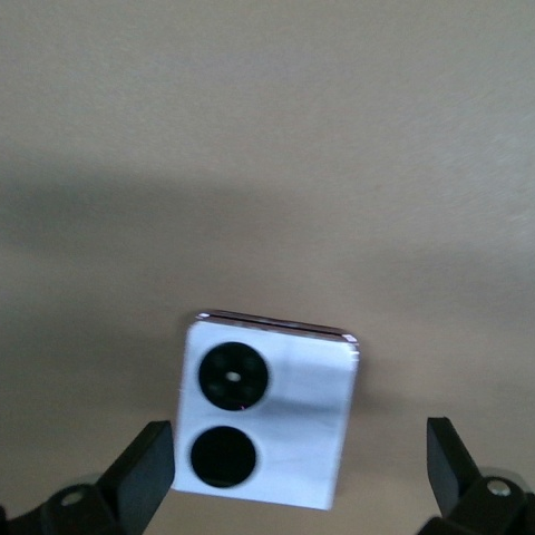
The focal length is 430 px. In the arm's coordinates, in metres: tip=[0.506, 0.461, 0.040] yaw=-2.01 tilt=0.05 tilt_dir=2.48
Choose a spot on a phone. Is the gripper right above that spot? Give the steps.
Phone: at (265, 429)
Where the gripper would land: (304, 401)
Offset right in the image ≈ -0.017 m
Offset up in the image ≈ -0.013 m
Image right, in the arm's axes = (cos(yaw), sin(yaw)) = (cos(-2.01), sin(-2.01)) = (-0.425, -0.905)
Image up, in the arm's axes = (-sin(yaw), cos(yaw)) = (0.905, -0.425)
Move = offset right * image right + offset up * image up = -0.017 * (-0.425, -0.905) + (-0.013) * (0.905, -0.425) = (-0.005, 0.021) m
New position = tip + move = (0.506, 0.461) + (-0.005, 0.021) = (0.501, 0.482) m
Length of the move = sqrt((-0.005)^2 + 0.021^2) = 0.022 m
Lined up (within 0.02 m)? 0.022 >= 0.02, so no
